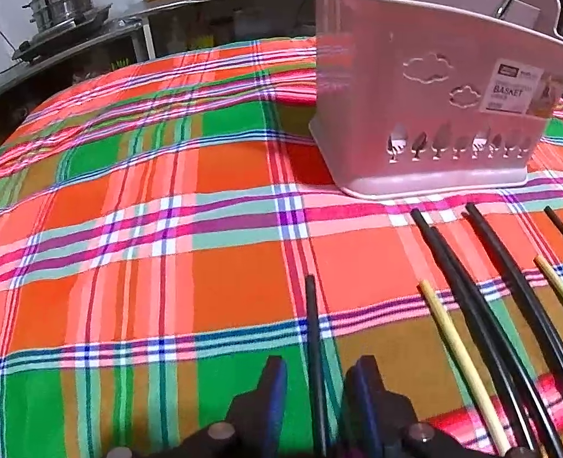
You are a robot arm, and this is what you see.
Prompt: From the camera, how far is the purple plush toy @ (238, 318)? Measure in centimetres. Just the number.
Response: no purple plush toy in this image

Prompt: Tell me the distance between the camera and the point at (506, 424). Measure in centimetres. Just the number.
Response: 9.4

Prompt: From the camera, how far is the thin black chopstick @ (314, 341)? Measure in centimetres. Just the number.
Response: 12.8

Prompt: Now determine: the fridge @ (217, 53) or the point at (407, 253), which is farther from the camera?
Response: can't see any fridge

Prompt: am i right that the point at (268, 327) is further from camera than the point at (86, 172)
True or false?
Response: false

